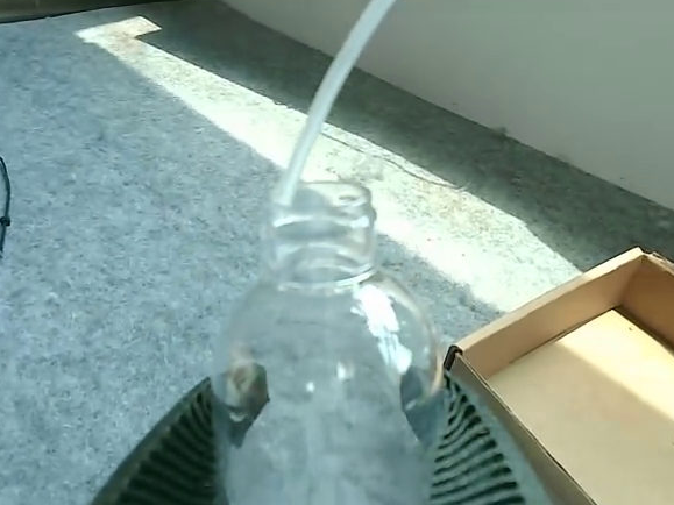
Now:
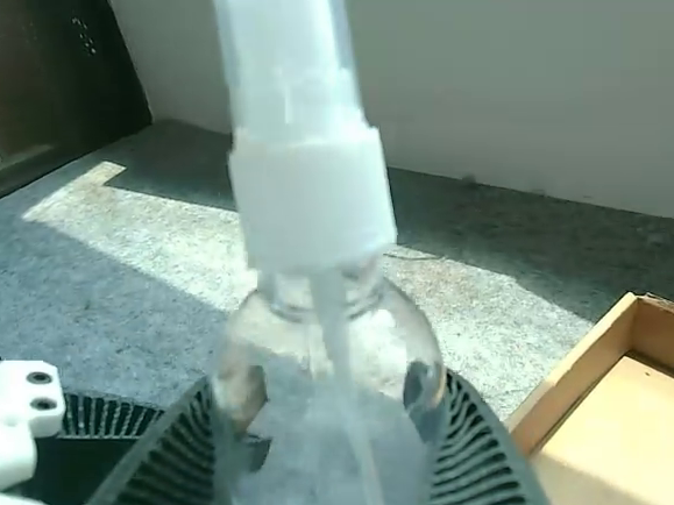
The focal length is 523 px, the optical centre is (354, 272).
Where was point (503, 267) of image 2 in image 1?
[517, 211]
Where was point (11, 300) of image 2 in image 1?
[21, 112]
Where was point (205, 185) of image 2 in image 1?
[240, 65]
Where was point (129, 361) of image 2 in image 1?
[135, 194]
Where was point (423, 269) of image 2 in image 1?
[440, 193]
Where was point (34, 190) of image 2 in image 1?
[62, 22]
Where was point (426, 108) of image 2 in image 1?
[482, 47]
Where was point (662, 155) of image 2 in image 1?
out of view
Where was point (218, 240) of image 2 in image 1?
[243, 116]
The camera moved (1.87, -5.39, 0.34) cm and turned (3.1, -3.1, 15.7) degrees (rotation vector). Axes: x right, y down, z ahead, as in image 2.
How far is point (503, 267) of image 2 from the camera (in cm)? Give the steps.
In image 1: (517, 211)
Lens distortion: small
Without the rotation = (517, 211) rotated by (-3.1, 3.1, -15.7) degrees = (528, 192)
Parallax in y = 192 - 267 = -75 px
Pixels from centre = 192 - 272 = -80 px
Depth = (focal length · move down - pixels from centre · move ahead) / parallax = (523 · (-5.39) - (-80) · 0.34) / (-75) = (-2818.97 - (-27.2)) / (-75) = -2791.77 / (-75) = 37.2 cm
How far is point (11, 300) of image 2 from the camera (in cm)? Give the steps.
In image 1: (21, 112)
Lens distortion: small
Without the rotation = (21, 112) rotated by (-3.1, 3.1, -15.7) degrees = (37, 234)
Parallax in y = 234 - 300 = -66 px
Pixels from centre = 234 - 272 = -38 px
Depth = (focal length · move down - pixels from centre · move ahead) / parallax = (523 · (-5.39) - (-38) · 0.34) / (-66) = (-2818.97 - (-12.92)) / (-66) = -2806.05 / (-66) = 42.5 cm
